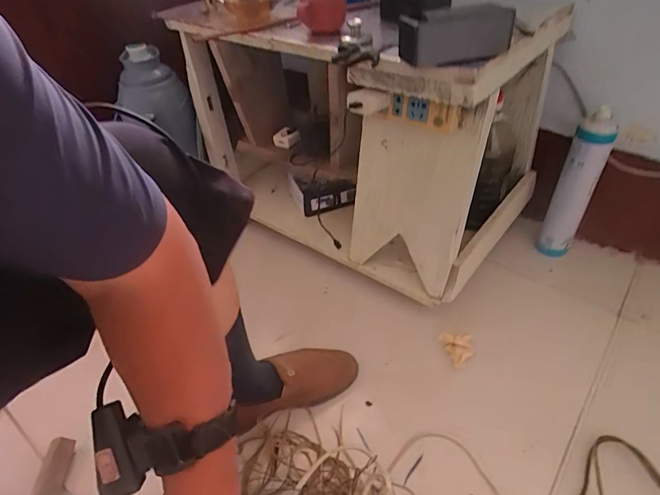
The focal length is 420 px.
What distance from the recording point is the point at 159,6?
82.0 centimetres

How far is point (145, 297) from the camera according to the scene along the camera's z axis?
11.28 inches

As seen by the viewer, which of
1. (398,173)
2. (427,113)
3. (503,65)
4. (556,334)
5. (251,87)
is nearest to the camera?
(503,65)

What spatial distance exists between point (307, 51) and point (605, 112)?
19.23 inches

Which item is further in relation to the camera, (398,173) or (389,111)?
(398,173)

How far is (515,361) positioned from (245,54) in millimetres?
740

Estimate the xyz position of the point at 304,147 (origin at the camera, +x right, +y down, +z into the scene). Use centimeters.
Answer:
(-4.8, -19.2, 81.6)

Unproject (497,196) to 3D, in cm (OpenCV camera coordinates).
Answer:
(30.9, -9.5, 76.9)

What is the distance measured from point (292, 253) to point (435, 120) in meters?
0.439

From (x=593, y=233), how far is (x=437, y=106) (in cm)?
54.7

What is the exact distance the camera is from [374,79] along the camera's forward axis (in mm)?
567

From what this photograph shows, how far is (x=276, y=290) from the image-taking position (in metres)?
0.872

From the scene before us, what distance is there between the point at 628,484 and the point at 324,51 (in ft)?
2.331

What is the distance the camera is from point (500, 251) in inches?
34.24

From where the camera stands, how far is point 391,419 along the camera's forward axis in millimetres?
654

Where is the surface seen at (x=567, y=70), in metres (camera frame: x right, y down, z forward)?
(0.393, -0.292, 0.690)

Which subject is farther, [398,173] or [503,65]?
[398,173]

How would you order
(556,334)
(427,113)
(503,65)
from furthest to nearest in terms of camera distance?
(556,334)
(427,113)
(503,65)

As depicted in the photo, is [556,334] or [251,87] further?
[251,87]

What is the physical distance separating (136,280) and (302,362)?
44.8 centimetres

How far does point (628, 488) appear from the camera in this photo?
0.541m

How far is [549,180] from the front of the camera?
2.917ft

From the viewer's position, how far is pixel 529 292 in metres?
0.806
